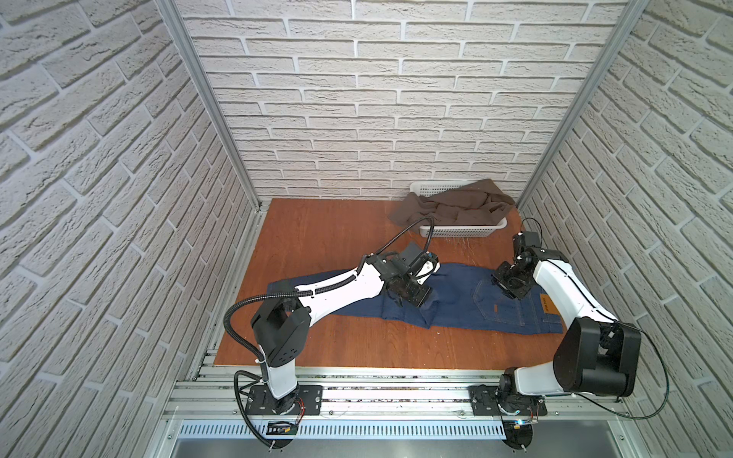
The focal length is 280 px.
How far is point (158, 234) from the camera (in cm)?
69.7
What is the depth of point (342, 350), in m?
0.85
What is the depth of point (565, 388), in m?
0.46
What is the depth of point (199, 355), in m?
0.87
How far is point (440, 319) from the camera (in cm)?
90.0
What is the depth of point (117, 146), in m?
0.58
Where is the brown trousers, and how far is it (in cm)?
(480, 202), 115.0 cm
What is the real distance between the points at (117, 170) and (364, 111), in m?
0.69
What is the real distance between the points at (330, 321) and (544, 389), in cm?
59.8
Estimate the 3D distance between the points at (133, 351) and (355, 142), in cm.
88.1
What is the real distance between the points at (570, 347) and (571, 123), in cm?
82.7
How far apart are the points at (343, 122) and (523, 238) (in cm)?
70.2
